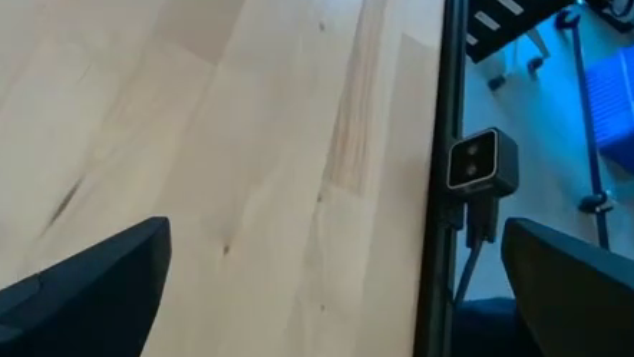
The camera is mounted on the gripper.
Operator: Point (326, 56) vs point (398, 19), which is nearer the lens?
A. point (326, 56)
B. point (398, 19)
Robot: A
Operator: I'd like to know how much farther point (472, 159) is than point (15, 152) from where the camera is. (in inches) No need to be exact.
Robot: 5 inches
Operator: Could you estimate how far point (314, 303) is from the camera?
A. 5 inches
B. 11 inches
Robot: B
Operator: Which is at a greater distance from the camera, point (83, 319) or point (68, 45)?
A. point (83, 319)
B. point (68, 45)
Robot: B
Operator: Please determine how far apart point (472, 159) and point (314, 303) are.
A. 11 inches
B. 20 inches
C. 4 inches
D. 6 inches
Robot: D
